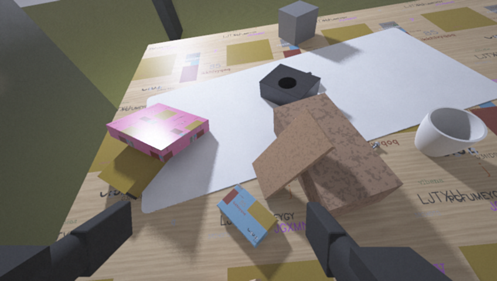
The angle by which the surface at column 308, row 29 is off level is 90 degrees.
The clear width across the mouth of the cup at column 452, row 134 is 4.2 centimetres.
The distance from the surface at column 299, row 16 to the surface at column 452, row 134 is 28.5 centimetres.
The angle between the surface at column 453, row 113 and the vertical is 3 degrees.
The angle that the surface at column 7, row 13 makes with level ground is 90 degrees.
